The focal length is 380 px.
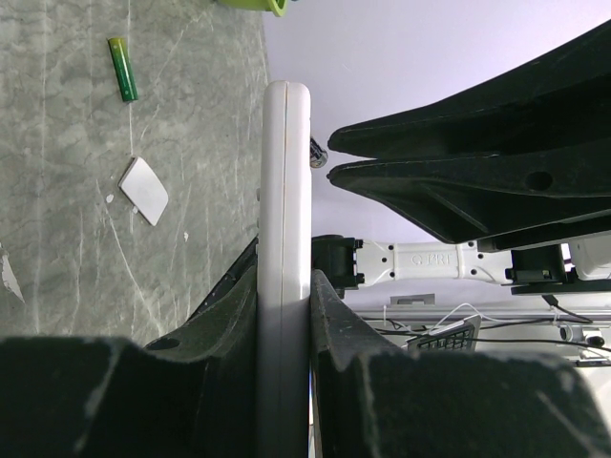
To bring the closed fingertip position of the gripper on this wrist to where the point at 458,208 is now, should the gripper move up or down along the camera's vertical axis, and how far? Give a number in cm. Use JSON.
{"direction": "up", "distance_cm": 2.8}

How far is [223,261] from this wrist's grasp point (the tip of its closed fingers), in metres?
0.309

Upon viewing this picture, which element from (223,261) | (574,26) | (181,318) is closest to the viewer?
(181,318)

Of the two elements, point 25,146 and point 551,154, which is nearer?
point 551,154

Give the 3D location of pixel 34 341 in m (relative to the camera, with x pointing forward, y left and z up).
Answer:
(0.034, 0.025, -0.010)

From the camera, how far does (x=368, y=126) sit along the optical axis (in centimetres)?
15.8

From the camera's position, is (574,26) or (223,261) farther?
(574,26)

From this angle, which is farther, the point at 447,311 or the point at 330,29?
the point at 447,311

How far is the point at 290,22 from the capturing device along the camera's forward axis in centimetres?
69.8

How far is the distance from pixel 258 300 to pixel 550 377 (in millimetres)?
87

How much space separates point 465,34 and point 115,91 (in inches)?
24.89

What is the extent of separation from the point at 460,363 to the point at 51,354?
3.7 cm

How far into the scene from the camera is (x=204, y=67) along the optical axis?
421mm

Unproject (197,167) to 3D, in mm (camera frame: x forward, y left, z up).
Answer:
(391, 112, 67)

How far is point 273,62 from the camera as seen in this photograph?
72.7 cm

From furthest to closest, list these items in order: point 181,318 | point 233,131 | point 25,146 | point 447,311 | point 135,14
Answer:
point 447,311 → point 233,131 → point 181,318 → point 135,14 → point 25,146

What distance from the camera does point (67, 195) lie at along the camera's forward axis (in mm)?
224

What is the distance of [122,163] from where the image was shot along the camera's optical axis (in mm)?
275

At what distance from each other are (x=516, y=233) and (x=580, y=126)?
0.059m

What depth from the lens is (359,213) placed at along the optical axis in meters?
0.820

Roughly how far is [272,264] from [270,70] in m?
0.706

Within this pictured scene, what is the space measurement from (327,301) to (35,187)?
187mm

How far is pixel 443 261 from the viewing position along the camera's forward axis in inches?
19.01

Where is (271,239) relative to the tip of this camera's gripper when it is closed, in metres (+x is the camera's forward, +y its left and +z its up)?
(-0.038, 0.004, 0.015)

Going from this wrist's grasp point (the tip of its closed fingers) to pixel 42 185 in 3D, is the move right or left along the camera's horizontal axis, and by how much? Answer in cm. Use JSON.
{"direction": "left", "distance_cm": 14.1}

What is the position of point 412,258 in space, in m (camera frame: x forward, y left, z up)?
(0.491, -0.143, -0.035)

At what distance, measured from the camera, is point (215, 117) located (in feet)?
1.452
